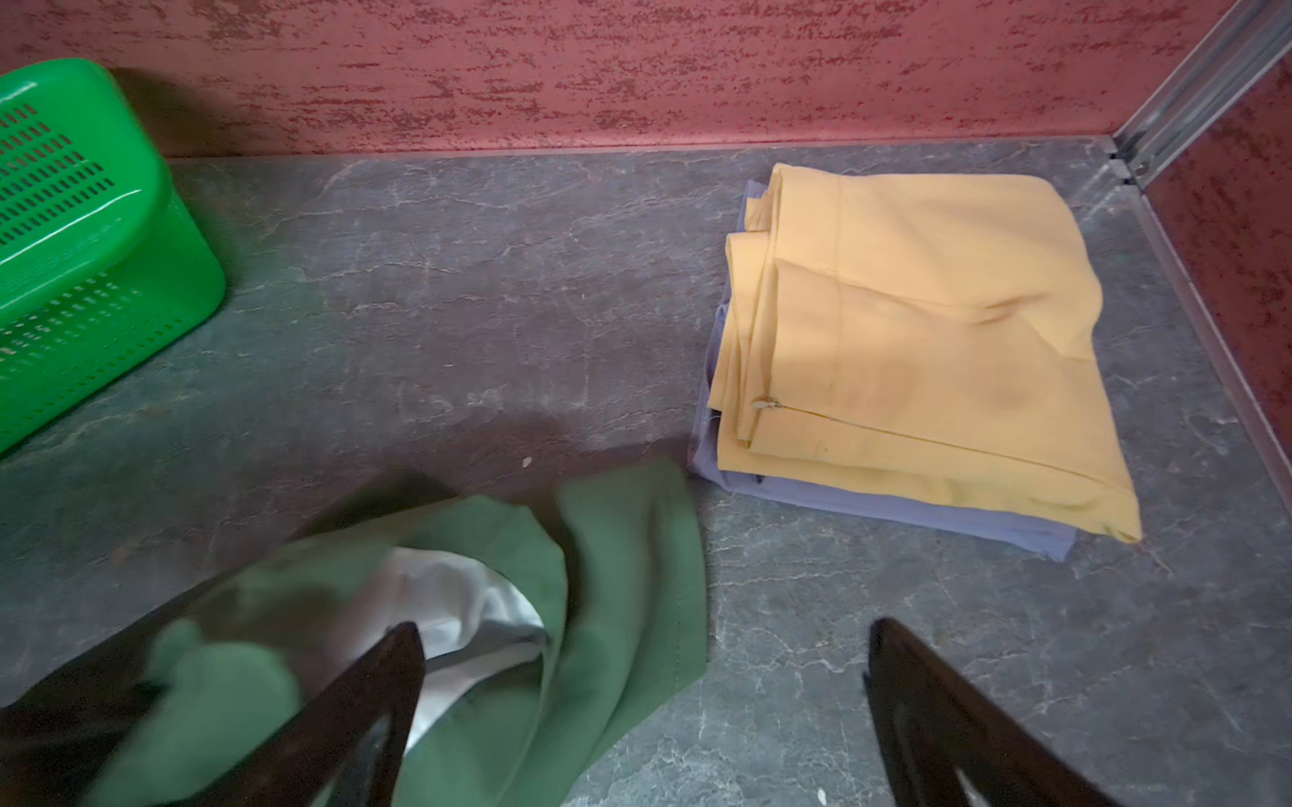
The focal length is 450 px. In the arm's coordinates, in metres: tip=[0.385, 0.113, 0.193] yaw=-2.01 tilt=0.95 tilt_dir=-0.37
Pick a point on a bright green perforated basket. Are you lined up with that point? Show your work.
Bright green perforated basket: at (110, 270)
Spot straight below the gripper: (672, 653)
Error right in the picture ≈ -0.361 m
Error up in the picture ≈ 0.206 m
Picture right, in the arm's axes = (cos(yaw), sin(yaw)) = (cos(-2.01), sin(-2.01)) = (-0.425, -0.905)
Picture up, in the arm's axes = (-sin(yaw), cos(yaw)) = (0.905, -0.425)
Move = error right * picture right + error up * picture up = -0.361 * (-0.425, -0.905) + 0.206 * (0.905, -0.425) = (0.340, 0.239) m
Target = tip + move = (0.385, 0.113) + (0.340, 0.239) = (0.725, 0.352) m
Distance to move = sqrt(0.340^2 + 0.239^2) = 0.416 m
Lined up (within 0.02 m)? 0.416 >= 0.02, so no
